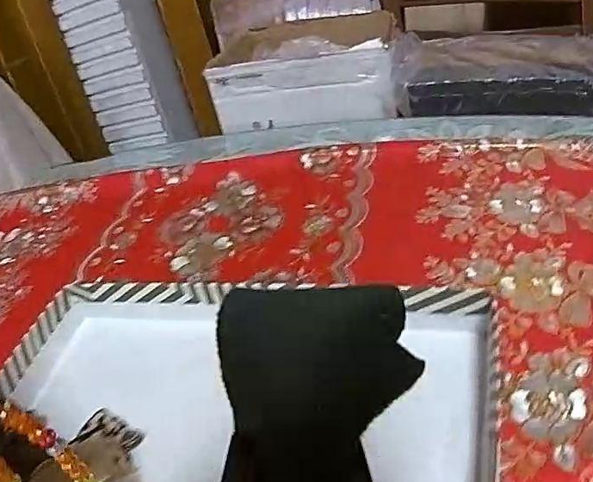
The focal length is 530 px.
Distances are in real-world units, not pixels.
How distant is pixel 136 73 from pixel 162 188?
2.317 feet

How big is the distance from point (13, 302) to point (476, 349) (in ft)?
1.413

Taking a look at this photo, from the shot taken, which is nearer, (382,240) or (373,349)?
(373,349)

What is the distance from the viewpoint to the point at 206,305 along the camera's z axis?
0.371m

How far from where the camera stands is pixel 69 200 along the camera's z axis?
24.87 inches

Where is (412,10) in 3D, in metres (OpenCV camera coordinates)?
(0.227, -0.461, 0.958)

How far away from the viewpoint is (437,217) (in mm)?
436

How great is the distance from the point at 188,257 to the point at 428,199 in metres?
0.220

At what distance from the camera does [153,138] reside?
4.145ft

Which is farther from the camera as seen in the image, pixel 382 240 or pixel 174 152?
pixel 174 152

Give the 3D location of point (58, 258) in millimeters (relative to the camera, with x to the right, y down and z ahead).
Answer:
(-252, 13, 521)

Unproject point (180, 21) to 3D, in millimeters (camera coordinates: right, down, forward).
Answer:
(-247, -484, 1063)

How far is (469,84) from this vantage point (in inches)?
23.72

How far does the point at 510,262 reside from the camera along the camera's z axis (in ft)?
1.217

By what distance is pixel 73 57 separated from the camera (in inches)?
45.70

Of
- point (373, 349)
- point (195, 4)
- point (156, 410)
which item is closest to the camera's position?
point (373, 349)

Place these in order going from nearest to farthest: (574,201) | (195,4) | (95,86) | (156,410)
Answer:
(156,410)
(574,201)
(195,4)
(95,86)

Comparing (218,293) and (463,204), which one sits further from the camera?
(463,204)

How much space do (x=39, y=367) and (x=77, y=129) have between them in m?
1.040

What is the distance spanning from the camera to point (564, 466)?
0.234 meters

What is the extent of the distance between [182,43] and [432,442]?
1047 mm

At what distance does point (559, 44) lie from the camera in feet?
2.165

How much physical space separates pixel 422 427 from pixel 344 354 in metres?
0.189
